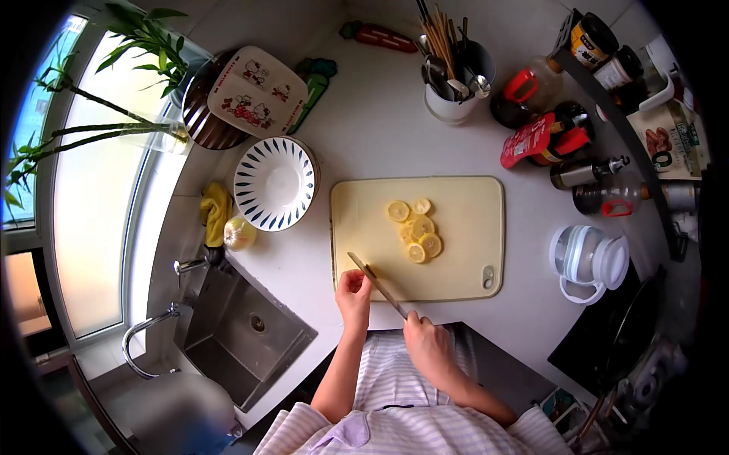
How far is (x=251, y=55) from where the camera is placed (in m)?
0.374

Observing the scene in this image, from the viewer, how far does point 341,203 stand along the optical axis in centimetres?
51.7

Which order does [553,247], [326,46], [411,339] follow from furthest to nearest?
[326,46], [553,247], [411,339]

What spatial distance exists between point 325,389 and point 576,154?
2.333 feet

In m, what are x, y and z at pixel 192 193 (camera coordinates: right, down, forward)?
(-0.473, -0.085, 0.535)

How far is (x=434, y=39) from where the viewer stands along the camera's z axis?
287mm

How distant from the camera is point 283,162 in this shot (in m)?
0.496

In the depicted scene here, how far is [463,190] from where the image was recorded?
46.9 cm

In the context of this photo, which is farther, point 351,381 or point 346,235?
point 346,235

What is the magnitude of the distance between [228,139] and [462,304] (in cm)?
68.7

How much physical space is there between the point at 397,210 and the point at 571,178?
0.437 metres

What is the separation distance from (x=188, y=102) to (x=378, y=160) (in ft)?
1.431

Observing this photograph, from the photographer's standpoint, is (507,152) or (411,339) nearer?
(411,339)

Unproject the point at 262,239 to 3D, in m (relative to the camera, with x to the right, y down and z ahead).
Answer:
(-0.251, 0.040, 0.564)

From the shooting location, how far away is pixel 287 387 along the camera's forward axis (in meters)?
0.583

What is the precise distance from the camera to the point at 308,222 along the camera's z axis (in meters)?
0.535

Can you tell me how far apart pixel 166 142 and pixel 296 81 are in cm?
36.1

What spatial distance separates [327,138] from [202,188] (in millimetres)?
373

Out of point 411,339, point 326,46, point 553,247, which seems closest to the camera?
point 411,339

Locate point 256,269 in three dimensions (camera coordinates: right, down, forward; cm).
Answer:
(-27.8, 12.1, 57.7)

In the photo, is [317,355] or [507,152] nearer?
[507,152]

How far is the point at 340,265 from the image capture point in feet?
1.705

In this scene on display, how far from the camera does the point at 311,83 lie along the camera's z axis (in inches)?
19.91
